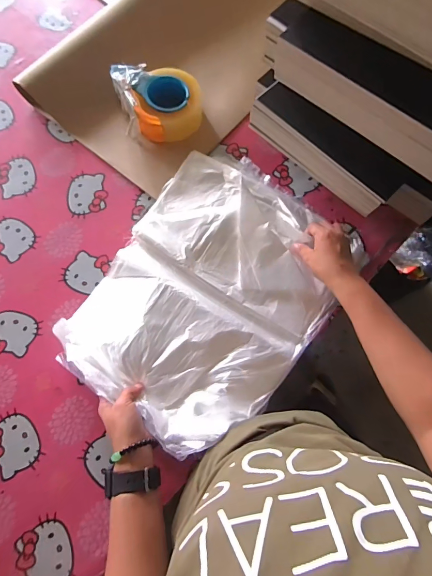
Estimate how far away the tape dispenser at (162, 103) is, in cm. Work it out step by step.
Edges: (115, 91), (200, 91)
True span ≈ 15.9 cm
Apparent span = 200 − 115 = 85 px
Focal length ≈ 340 px
Depth = focal length × true span ÷ apparent span = 340 × 15.9 ÷ 85 = 63.6 cm
